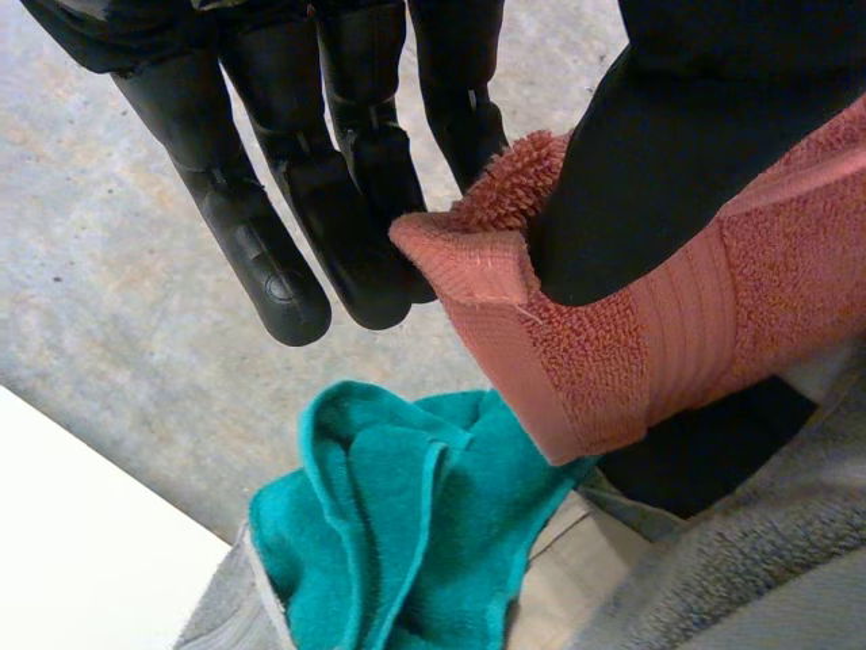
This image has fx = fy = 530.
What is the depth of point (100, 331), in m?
0.572
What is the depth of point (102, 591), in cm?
47.7
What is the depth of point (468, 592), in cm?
25.2
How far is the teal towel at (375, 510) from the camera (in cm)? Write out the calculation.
Actual span ≈ 14.0 cm
Endpoints: (297, 471), (520, 583)
Span in pixels = √((520 - 297)² + (583 - 471)²) = 250 px
Depth = focal length × actual span / span in pixels = 530 × 14.0 / 250 = 29.7 cm
